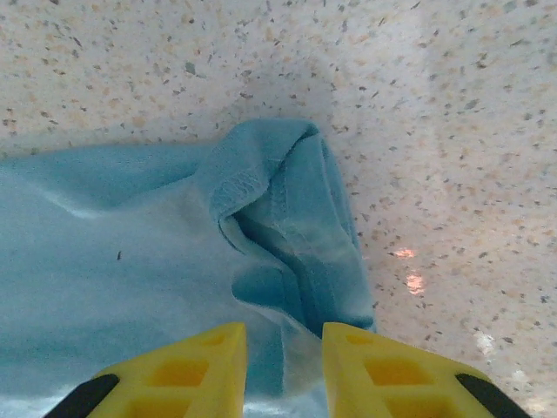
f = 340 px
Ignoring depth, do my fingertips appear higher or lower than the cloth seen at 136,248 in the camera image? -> Lower.
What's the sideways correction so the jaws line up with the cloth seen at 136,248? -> 2.2 in left.
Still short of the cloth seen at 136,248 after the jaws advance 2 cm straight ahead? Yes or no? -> Yes.
